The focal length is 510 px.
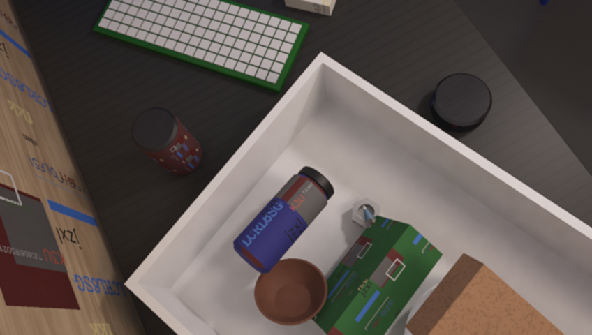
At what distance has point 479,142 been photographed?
760 millimetres

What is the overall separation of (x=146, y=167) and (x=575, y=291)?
0.648 metres

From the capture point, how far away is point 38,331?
51.8cm

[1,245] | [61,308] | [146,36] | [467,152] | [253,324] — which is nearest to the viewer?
[1,245]

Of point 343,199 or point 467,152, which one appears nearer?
point 467,152

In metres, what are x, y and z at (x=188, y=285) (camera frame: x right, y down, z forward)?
(-0.158, 0.173, 0.746)

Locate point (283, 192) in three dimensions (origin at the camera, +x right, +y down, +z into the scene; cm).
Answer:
(-1.6, 3.4, 67.4)

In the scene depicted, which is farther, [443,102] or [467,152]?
[443,102]

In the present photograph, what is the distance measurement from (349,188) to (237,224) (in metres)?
0.176

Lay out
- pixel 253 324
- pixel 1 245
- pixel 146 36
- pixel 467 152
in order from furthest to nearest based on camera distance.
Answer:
pixel 146 36 → pixel 253 324 → pixel 467 152 → pixel 1 245

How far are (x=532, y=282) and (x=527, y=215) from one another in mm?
103

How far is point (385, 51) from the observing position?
2.699ft

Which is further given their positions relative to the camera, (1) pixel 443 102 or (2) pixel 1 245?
(1) pixel 443 102

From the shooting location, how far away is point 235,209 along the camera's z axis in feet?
2.525

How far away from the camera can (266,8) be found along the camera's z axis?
0.874 m

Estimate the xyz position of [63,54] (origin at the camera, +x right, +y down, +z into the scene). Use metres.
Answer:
(-0.411, -0.200, 0.897)

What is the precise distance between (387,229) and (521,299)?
180 mm

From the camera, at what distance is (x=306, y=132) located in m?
0.795

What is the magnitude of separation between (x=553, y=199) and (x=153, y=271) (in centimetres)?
56.2

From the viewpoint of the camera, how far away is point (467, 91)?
0.749 metres

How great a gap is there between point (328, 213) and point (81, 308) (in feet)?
1.158

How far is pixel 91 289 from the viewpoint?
67.3 centimetres

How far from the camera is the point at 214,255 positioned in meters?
0.755
